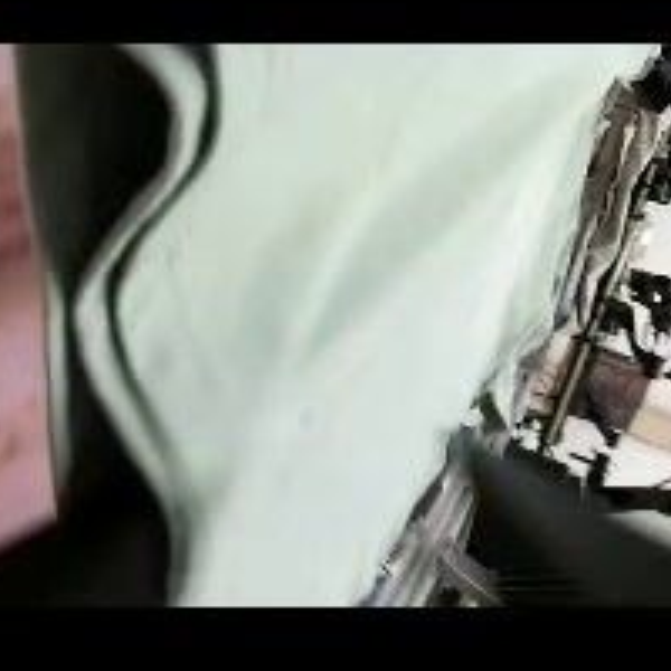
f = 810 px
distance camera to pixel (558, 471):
87 centimetres
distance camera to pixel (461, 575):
69 centimetres
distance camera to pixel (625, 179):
98 centimetres
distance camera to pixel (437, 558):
70 centimetres
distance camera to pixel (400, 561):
69 centimetres
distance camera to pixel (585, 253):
102 centimetres
